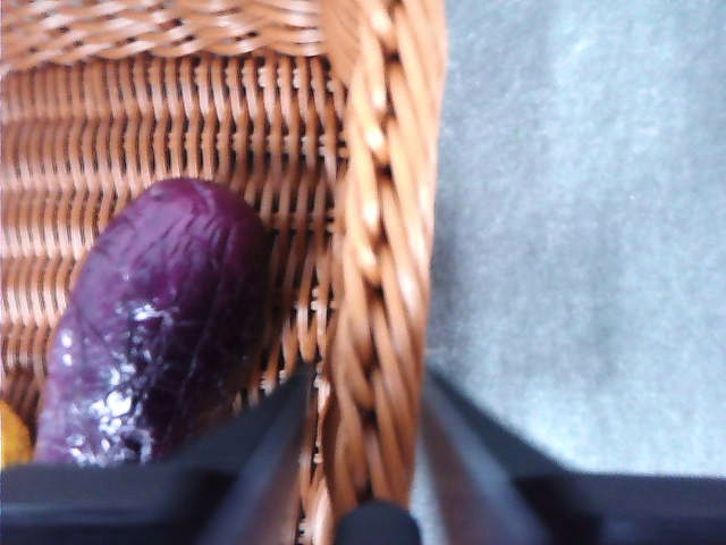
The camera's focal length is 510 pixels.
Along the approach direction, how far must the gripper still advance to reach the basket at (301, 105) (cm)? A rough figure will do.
Approx. 4cm.

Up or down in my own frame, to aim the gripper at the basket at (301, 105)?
Up.

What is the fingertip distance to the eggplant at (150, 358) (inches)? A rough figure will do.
Approx. 2in.

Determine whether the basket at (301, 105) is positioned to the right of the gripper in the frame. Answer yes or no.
No.

